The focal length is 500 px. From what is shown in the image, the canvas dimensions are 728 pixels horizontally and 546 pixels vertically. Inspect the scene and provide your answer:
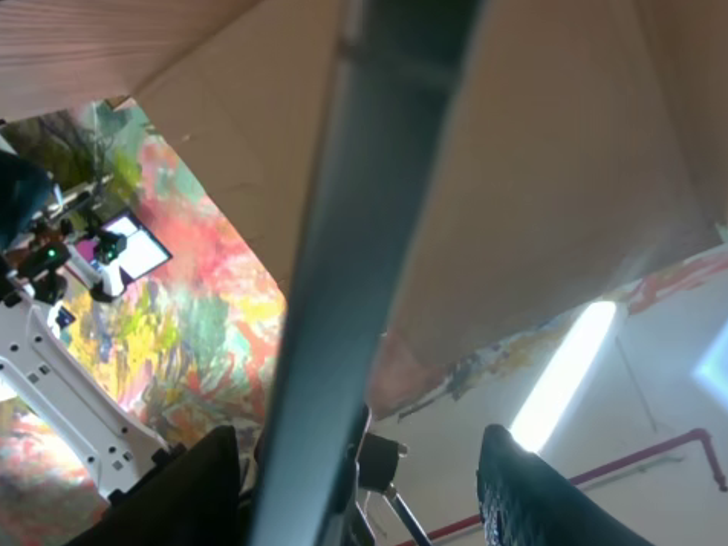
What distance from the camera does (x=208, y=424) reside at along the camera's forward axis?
3.130m

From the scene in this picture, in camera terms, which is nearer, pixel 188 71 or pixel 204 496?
pixel 204 496

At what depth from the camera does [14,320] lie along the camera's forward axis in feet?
1.396

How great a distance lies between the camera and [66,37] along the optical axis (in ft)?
1.485

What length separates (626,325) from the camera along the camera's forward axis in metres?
2.886

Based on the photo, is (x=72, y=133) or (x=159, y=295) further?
(x=159, y=295)

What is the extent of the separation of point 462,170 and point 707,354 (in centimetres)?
260.6

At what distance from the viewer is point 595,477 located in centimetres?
261.7

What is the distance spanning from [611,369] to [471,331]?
216.3cm

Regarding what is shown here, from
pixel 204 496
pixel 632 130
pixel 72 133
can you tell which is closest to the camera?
pixel 204 496

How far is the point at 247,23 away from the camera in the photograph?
0.800 m

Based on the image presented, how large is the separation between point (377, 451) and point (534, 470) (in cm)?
16.2

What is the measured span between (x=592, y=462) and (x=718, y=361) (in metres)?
0.897

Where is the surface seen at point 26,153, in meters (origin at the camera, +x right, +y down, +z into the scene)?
(-1.451, -0.513, 2.111)

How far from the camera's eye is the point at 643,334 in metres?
2.848

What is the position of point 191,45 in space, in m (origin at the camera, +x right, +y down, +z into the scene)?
(-0.277, -0.367, 0.793)

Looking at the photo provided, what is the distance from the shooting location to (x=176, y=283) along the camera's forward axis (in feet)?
8.576

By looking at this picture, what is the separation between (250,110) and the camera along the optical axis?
2.821ft

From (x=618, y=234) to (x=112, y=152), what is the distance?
2.124 meters

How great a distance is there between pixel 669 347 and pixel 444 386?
50.68 inches

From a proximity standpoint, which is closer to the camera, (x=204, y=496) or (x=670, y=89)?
(x=204, y=496)

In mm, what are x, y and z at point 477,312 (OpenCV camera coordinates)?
(238, 83, 1036)

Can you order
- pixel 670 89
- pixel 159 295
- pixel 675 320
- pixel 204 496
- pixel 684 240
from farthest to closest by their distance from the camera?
pixel 675 320
pixel 159 295
pixel 684 240
pixel 670 89
pixel 204 496
